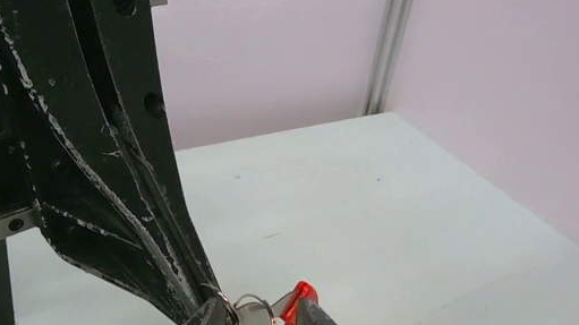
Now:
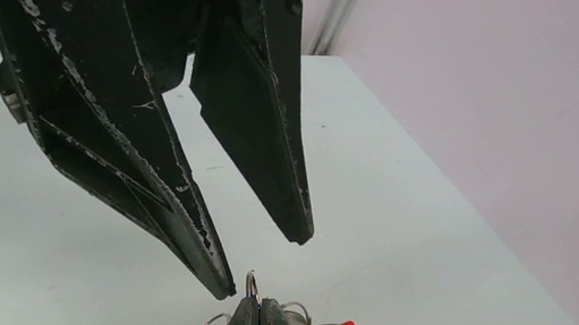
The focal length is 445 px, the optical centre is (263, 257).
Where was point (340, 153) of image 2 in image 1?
[398, 201]
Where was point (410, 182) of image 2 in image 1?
[479, 218]
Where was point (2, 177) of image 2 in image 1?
hidden
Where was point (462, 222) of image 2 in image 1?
[546, 250]
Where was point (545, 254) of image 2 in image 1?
out of view
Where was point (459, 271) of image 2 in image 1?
[548, 302]
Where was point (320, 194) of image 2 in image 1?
[378, 244]
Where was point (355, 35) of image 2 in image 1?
[401, 89]
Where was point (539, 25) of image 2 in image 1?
out of view
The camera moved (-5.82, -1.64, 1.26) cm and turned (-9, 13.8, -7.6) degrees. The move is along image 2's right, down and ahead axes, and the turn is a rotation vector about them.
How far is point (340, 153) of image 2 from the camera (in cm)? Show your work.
Match in image 1: (398, 201)
Lens distortion: small
Corrected for the turn = (398, 201) rotated by (9, -13.8, 7.6) degrees = (300, 143)
Shift in x = 300 − 340 = -40 px
Pixels from centre = 300 − 263 = 37 px
Depth = (focal length × move right − pixels from centre × move ahead) ÷ shift = (445 × (-5.82) − 37 × 1.26) ÷ (-40) = (-2589.9 − 46.62) ÷ (-40) = -2636.52 ÷ (-40) = 65.9 cm
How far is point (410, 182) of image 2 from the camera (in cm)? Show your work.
Match in image 1: (479, 218)
Lens distortion: small
Corrected for the turn = (479, 218) rotated by (9, -13.8, 7.6) degrees = (369, 173)
Shift in x = 369 − 410 = -41 px
Pixels from centre = 369 − 263 = 106 px
Depth = (focal length × move right − pixels from centre × move ahead) ÷ shift = (445 × (-5.82) − 106 × 1.26) ÷ (-41) = (-2589.9 − 133.56) ÷ (-41) = -2723.46 ÷ (-41) = 66.4 cm
